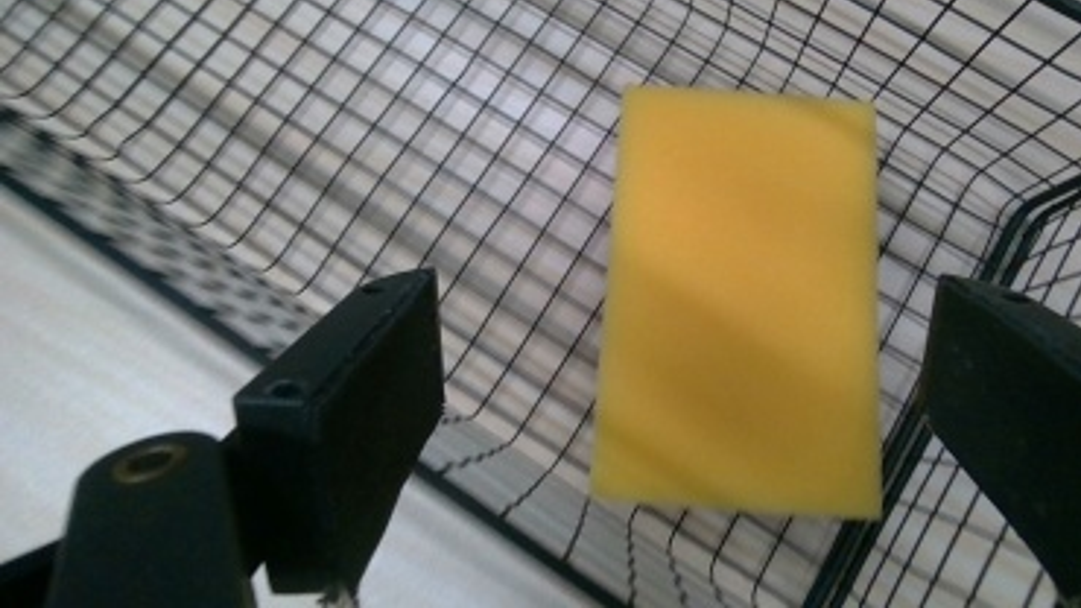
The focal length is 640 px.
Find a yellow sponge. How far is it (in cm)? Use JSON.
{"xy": [746, 302], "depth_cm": 15.3}
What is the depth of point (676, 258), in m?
0.16
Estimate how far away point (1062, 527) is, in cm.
6.9
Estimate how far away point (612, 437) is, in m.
0.15
